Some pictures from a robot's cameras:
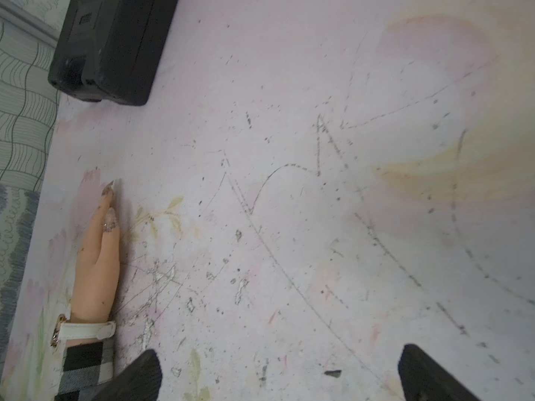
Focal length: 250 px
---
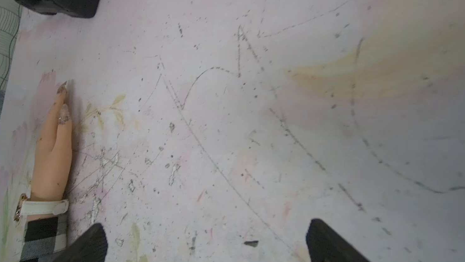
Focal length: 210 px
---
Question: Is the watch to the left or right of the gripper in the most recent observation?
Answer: left

